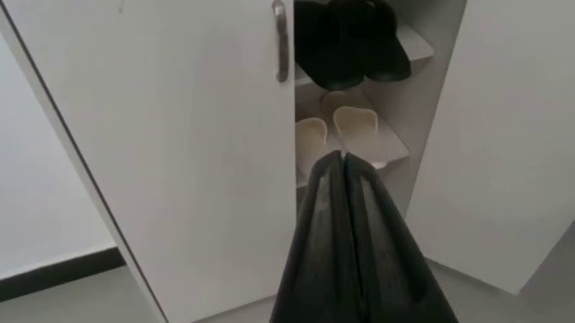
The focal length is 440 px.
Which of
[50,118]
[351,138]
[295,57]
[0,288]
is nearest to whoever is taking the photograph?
[50,118]

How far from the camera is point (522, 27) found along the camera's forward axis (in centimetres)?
59.5

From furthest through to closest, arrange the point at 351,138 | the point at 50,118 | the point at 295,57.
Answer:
1. the point at 351,138
2. the point at 295,57
3. the point at 50,118

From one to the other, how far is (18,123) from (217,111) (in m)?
0.49

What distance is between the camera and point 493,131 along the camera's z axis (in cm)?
71.9

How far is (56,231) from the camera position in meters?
1.04

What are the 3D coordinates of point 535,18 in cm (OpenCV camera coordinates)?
(32.7, -18.9, 58.0)

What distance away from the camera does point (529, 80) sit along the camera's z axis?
63.6 centimetres

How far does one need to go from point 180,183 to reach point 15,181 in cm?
49.4

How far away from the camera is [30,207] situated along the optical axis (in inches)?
38.20

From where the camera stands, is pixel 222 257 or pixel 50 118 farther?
pixel 222 257

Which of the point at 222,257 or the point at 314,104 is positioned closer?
the point at 222,257

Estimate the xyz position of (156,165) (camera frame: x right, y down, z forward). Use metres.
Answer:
(-0.172, 0.006, 0.589)

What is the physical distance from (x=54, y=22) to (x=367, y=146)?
0.62 metres

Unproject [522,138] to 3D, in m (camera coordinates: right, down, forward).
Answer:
(0.378, -0.037, 0.698)

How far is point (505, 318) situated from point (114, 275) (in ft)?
3.34

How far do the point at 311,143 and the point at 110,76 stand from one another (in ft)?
1.57

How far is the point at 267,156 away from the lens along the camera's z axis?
654mm

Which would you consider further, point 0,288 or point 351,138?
point 0,288

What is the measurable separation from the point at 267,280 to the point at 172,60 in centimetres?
54.4

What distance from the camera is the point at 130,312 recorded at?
110.2 centimetres

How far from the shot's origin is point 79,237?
1.07m

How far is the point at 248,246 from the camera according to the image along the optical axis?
795 millimetres
